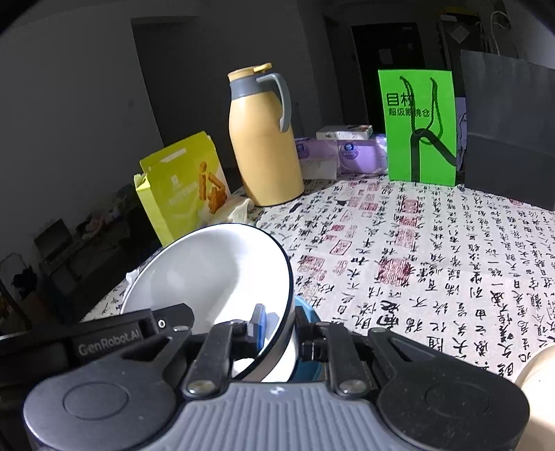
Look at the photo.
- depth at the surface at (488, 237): 33.7 cm
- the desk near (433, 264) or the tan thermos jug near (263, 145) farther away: the tan thermos jug
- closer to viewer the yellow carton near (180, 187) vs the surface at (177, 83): the yellow carton near (180, 187)
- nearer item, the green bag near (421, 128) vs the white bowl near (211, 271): the white bowl
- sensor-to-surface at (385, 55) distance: 295.4 cm
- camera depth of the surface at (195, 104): 258.9 cm
